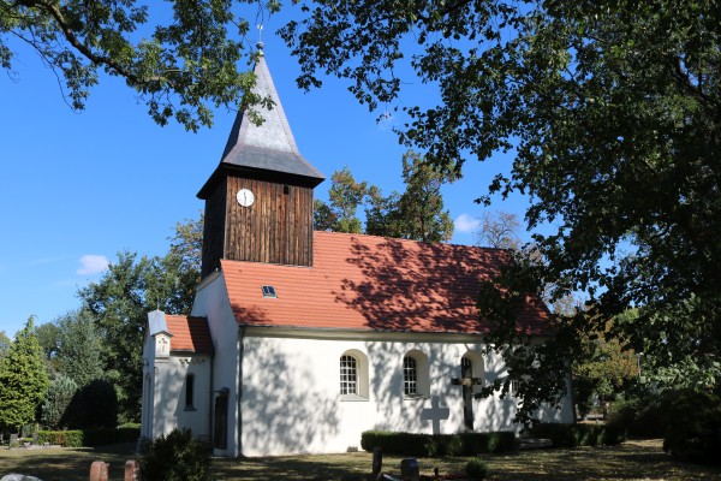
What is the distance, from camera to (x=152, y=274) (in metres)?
43.7

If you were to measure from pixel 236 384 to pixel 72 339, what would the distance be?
975 inches

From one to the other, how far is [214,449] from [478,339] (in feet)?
35.0

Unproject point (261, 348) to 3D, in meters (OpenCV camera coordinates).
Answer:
(-3.38, 3.67, 20.84)

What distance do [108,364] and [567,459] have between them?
35.7m

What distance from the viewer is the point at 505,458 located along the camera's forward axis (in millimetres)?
17594

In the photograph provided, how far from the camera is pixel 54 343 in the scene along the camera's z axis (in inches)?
2392

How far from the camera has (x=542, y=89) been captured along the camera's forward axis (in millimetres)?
12758

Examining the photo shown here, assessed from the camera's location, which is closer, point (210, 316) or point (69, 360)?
point (210, 316)

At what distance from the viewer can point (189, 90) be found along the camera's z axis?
1260 centimetres

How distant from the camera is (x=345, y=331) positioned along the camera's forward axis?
2189 cm

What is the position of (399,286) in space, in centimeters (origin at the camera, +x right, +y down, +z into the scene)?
(159, 188, 2486)

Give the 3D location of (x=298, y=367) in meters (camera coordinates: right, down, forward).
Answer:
(-2.15, 4.40, 21.23)

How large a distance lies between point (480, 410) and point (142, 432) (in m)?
13.0

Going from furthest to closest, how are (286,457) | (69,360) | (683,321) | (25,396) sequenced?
(69,360)
(25,396)
(286,457)
(683,321)

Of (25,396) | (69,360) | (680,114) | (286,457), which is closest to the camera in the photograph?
(680,114)

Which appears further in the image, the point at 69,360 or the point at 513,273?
the point at 69,360

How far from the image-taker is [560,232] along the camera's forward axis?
1257 centimetres

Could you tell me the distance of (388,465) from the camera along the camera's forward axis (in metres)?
15.9

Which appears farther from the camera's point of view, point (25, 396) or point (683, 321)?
point (25, 396)

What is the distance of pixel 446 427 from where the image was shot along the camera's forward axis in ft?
74.4

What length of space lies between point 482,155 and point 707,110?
5.52 meters

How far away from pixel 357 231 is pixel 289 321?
17513mm
